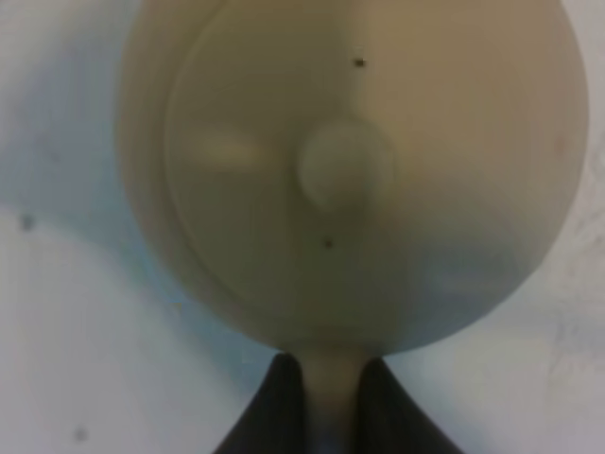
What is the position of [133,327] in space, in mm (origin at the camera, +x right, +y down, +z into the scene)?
(-65, 36, 217)

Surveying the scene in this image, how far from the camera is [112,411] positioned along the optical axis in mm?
234

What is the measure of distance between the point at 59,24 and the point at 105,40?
0.053 ft

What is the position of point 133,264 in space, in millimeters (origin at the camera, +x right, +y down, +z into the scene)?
(-62, 12, 206)

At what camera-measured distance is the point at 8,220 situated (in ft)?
0.70

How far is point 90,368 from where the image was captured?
0.753 feet

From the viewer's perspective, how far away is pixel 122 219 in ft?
0.66

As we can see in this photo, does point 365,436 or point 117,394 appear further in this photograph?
point 117,394

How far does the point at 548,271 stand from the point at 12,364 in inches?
8.25

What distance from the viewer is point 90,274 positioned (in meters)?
0.21

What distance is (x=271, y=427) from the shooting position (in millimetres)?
91

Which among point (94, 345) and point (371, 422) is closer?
point (371, 422)

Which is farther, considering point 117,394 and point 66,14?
point 117,394

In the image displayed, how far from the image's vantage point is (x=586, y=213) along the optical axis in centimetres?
16.2

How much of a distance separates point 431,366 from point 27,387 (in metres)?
0.17

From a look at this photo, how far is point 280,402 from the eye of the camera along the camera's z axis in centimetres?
9.8

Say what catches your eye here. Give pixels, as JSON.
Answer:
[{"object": "teapot", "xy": [345, 165]}, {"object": "loop handle", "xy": [328, 374]}]

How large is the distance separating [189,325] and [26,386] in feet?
0.28
